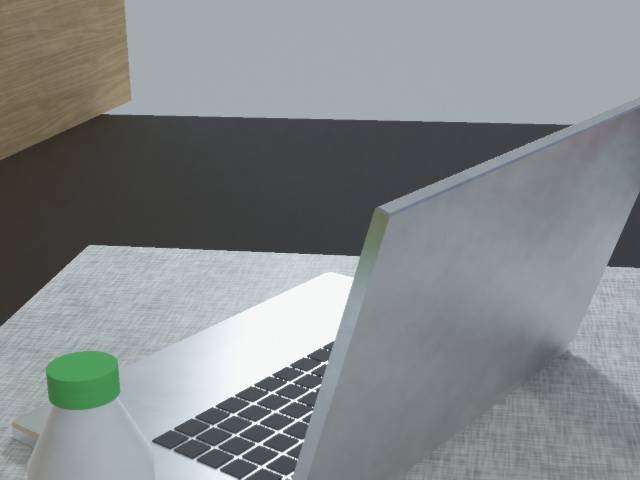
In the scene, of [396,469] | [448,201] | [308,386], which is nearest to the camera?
[448,201]

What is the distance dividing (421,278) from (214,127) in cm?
446.3

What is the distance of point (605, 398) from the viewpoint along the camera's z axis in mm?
751

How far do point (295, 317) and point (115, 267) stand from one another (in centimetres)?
22.5

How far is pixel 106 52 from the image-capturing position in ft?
17.15

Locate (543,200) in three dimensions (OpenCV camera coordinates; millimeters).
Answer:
(124, -22, 614)

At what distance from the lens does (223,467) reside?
0.65m

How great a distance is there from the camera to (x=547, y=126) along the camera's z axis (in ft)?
15.95

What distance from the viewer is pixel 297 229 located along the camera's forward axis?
355.8 cm

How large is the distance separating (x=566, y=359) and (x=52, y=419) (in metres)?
0.45

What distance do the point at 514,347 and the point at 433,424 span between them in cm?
8.8

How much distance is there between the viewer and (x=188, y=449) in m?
0.67

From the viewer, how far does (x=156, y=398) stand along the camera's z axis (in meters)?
0.73

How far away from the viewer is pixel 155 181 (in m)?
4.12

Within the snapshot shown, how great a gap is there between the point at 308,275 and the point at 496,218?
0.42m

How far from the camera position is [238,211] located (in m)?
3.75

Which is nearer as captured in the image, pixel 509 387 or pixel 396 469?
pixel 396 469

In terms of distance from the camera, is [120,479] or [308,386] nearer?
[120,479]

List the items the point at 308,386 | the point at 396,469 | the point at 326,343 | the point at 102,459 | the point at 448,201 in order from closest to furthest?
1. the point at 102,459
2. the point at 448,201
3. the point at 396,469
4. the point at 308,386
5. the point at 326,343

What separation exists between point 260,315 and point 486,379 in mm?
227

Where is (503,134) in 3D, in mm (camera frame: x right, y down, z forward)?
(786, -452, 4734)

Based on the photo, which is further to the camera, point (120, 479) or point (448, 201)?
point (448, 201)

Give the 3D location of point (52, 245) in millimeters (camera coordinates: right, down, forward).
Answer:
(-834, 17, 3444)
